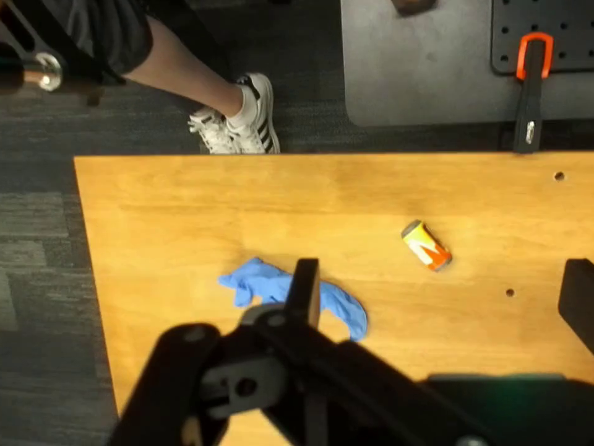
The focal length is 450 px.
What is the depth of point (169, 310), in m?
0.580
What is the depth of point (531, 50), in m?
0.416
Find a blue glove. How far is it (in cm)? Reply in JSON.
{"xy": [262, 284], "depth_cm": 52.5}
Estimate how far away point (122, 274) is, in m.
0.581
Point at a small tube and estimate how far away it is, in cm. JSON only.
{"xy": [426, 246], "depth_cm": 46.4}
